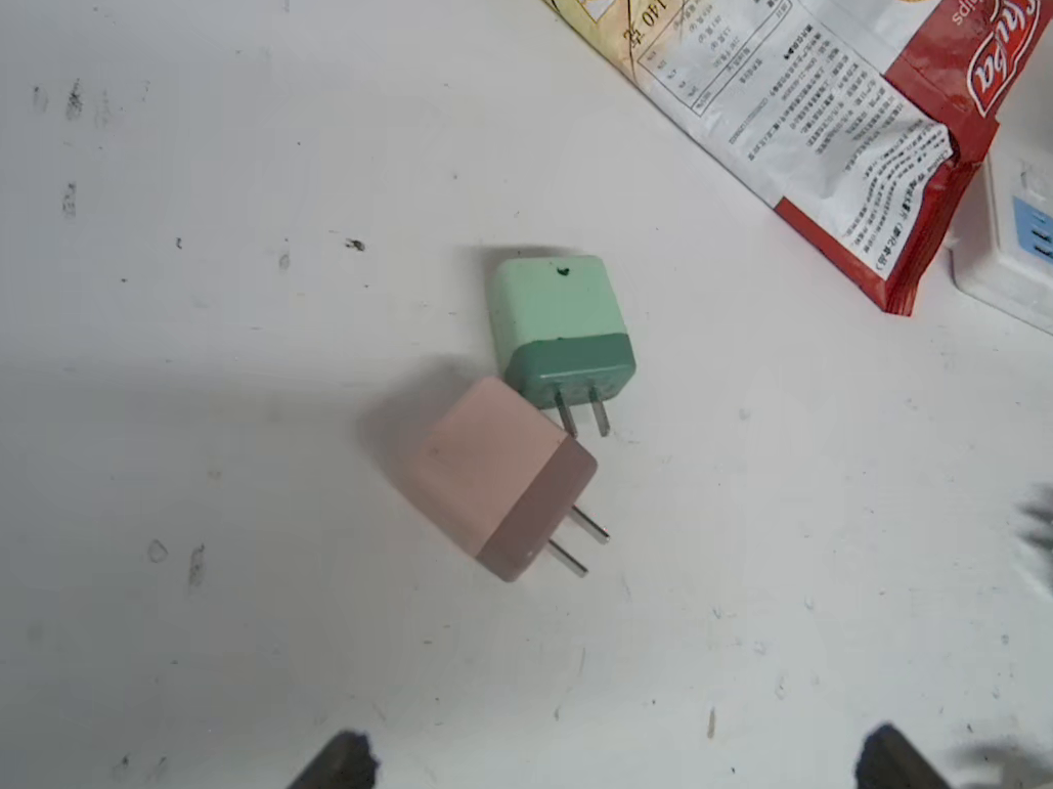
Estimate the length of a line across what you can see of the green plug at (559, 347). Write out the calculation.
Real size: about 4.5 cm
Edge pixels: (498, 357), (629, 336)
Size in pixels = sqrt((629 - 498)^2 + (357 - 336)^2) = 133 px
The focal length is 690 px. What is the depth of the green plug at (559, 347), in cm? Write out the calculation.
Distance = focal length * real size / size in pixels = 690 * 4.5 / 133 = 23.3 cm
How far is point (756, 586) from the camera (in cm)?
24.6
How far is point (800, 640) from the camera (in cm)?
24.3
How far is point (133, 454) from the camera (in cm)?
19.4
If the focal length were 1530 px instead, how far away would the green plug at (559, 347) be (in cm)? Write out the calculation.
Distance = focal length * real size / size in pixels = 1530 * 4.5 / 133 = 51.8 cm
